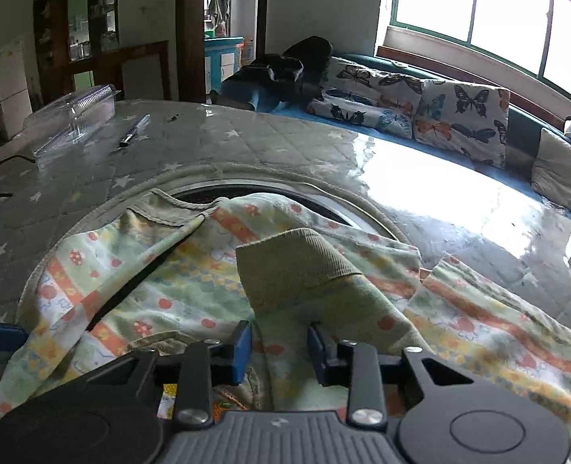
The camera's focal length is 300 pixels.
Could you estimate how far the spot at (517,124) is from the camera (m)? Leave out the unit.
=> 1.304
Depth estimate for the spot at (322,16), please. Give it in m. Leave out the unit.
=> 1.586
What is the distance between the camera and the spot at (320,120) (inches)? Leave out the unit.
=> 58.9
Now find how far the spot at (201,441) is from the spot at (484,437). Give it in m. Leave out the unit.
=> 0.056
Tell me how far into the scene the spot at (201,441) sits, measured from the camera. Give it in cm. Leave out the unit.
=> 4.2
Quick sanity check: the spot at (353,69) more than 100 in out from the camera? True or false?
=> false
